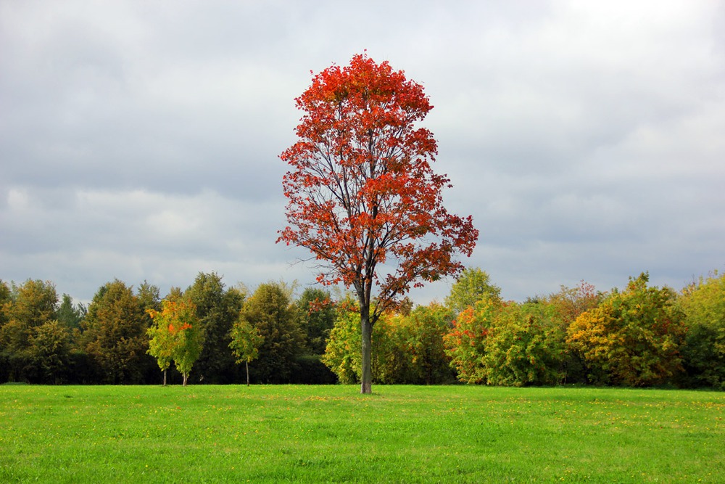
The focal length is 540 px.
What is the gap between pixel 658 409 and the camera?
63.2ft

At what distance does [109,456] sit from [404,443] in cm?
596

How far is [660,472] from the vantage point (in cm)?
958

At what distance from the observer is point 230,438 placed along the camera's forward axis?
12164 mm

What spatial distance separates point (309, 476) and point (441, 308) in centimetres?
4211

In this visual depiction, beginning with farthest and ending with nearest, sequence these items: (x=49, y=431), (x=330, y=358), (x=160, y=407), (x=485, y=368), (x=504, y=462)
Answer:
(x=330, y=358)
(x=485, y=368)
(x=160, y=407)
(x=49, y=431)
(x=504, y=462)

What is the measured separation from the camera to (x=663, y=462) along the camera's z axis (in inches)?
405

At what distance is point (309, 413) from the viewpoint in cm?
1712

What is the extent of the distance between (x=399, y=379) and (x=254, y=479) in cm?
4033

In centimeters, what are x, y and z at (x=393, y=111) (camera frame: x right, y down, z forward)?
(141, -598, 2481)

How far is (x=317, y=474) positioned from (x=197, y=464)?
7.60ft

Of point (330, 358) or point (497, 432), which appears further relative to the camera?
point (330, 358)

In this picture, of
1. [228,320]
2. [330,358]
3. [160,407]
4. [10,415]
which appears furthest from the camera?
[228,320]

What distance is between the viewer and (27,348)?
5403 centimetres

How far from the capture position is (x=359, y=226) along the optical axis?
2380 cm

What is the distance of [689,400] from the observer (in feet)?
77.2

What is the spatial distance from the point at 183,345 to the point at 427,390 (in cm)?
1874

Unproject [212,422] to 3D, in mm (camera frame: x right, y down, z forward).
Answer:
(-4073, 4912, 14734)

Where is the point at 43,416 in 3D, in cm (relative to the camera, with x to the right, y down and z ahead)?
(-940, 513, 1598)

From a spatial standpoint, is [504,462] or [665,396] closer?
[504,462]

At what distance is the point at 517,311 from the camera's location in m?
41.7

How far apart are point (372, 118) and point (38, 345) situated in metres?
45.6

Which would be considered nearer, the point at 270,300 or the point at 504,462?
the point at 504,462
